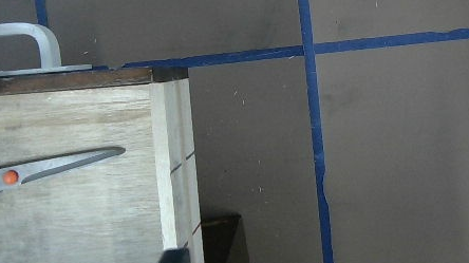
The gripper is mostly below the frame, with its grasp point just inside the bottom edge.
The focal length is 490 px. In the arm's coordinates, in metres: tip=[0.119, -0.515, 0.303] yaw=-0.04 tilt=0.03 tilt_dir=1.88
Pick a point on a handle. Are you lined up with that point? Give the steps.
Handle: at (49, 47)
Where the gripper would land: (320, 114)
Error right in the picture ≈ -0.175 m
Error up in the picture ≈ 0.070 m
Picture right, in the arm's axes = (cos(yaw), sin(yaw)) = (cos(-0.04), sin(-0.04)) = (0.999, -0.040)
Picture up, in the arm's axes = (-sin(yaw), cos(yaw)) = (0.040, 0.999)
Move = error right · picture right + error up · picture up = -0.175 · (0.999, -0.040) + 0.070 · (0.040, 0.999) = (-0.172, 0.077) m
Target = tip + move = (0.119, -0.515) + (-0.172, 0.077) = (-0.053, -0.438) m
Length of the move = √((-0.172)² + 0.077²) = 0.188 m
Lined up (within 0.02 m)? 0.188 ≥ 0.02, so no
